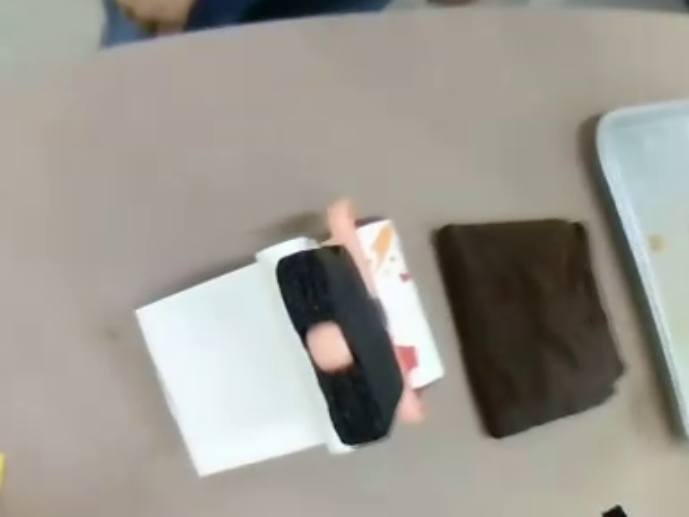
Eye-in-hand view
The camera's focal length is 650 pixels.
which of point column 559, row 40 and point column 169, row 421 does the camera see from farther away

point column 559, row 40

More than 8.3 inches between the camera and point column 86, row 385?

yes

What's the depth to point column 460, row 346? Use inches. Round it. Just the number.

18

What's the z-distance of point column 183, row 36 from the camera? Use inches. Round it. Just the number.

16

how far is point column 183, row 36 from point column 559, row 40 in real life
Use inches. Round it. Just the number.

15

